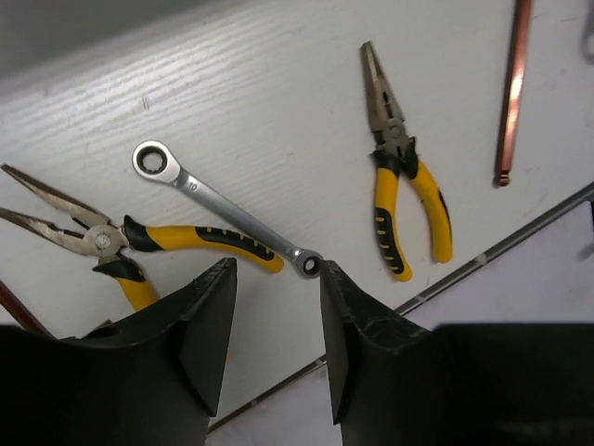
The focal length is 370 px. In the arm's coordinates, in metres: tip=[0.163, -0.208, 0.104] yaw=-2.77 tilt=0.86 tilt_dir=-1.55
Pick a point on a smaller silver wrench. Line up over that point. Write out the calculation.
Smaller silver wrench: pixel (218, 206)
Going straight down, the gripper lands at: (237, 243)
Gap right in the image ≈ -0.009 m
Gap up in the image ≈ 0.022 m
Image right, in the arm's axes = (cos(yaw), sin(yaw)) = (cos(-2.77), sin(-2.77)) = (-0.932, -0.363)
Image up, in the arm's axes = (-sin(yaw), cos(yaw)) = (0.363, -0.932)
Move = gap right · image right + gap up · image up = -0.009 · (-0.932, -0.363) + 0.022 · (0.363, -0.932) = (0.016, -0.017) m
Goal = tip + move = (0.163, -0.208) + (0.016, -0.017) = (0.179, -0.225) m
Length of the move = √(0.016² + (-0.017)²) = 0.023 m
Lined up already (within 0.02 m)? 0.023 ≥ 0.02, so no
